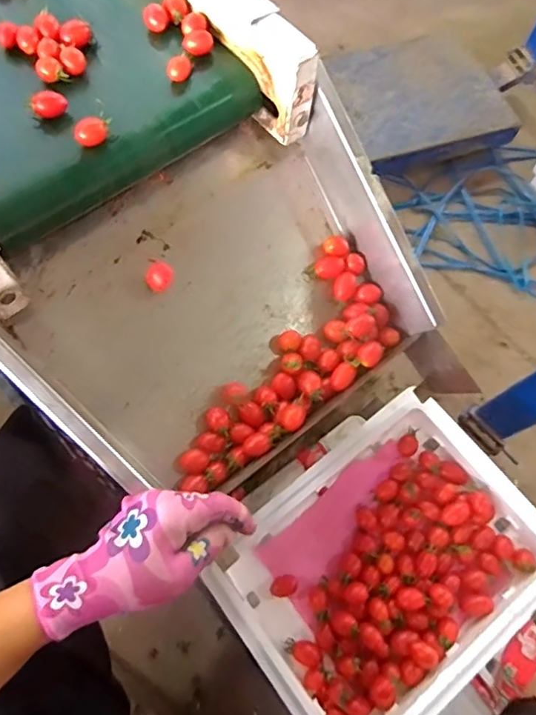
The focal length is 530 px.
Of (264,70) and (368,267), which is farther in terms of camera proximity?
(368,267)

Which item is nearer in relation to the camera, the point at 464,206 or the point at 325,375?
the point at 325,375

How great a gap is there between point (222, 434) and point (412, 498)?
25.7 centimetres

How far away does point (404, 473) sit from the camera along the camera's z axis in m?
0.654

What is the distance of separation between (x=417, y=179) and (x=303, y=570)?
2.594 feet

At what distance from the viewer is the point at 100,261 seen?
52.0 centimetres

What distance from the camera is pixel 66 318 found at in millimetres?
509

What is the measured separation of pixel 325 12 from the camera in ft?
4.155

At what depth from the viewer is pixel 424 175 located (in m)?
1.080

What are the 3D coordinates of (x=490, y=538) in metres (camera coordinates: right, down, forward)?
(0.257, 0.209, 0.641)

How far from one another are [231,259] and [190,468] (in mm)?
222

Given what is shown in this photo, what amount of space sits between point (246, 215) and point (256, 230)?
0.76 inches

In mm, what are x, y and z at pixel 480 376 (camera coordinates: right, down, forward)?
(364, 31, 930)

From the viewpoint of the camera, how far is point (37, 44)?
49.7 centimetres

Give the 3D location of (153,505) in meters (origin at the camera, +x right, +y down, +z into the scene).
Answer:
(-0.085, 0.109, 0.391)

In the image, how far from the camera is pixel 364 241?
0.581 metres

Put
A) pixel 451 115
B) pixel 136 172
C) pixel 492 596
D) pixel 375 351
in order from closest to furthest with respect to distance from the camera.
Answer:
1. pixel 136 172
2. pixel 375 351
3. pixel 492 596
4. pixel 451 115

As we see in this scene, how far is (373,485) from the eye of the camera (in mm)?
679

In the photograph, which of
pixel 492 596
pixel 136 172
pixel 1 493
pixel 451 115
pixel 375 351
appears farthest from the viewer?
pixel 451 115

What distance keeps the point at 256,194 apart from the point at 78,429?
31.3cm

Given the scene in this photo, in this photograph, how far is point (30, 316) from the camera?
19.51 inches

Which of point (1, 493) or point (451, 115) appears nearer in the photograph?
point (1, 493)

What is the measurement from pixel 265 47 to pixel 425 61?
2.580 feet
